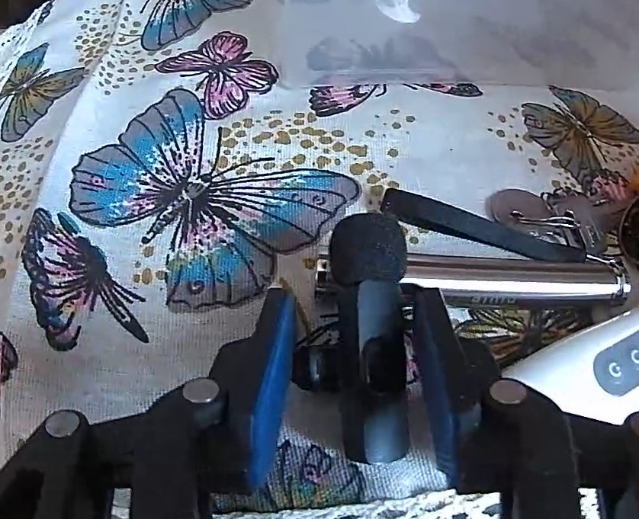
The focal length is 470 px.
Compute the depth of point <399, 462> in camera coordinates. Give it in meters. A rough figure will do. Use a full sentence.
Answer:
From the viewpoint of this photo, point <399, 462> is 0.11 meters away.
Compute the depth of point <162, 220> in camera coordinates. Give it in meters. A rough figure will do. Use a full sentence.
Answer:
From the viewpoint of this photo, point <162, 220> is 0.14 meters away.
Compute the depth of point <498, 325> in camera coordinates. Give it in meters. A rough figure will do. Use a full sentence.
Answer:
From the viewpoint of this photo, point <498, 325> is 0.14 meters away.
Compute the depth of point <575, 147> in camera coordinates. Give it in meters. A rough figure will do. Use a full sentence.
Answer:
From the viewpoint of this photo, point <575, 147> is 0.18 meters away.
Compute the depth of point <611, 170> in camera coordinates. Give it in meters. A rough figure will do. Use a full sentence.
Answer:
From the viewpoint of this photo, point <611, 170> is 0.18 meters away.
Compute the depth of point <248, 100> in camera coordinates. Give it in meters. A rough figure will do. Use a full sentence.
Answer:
From the viewpoint of this photo, point <248, 100> is 0.18 meters away.
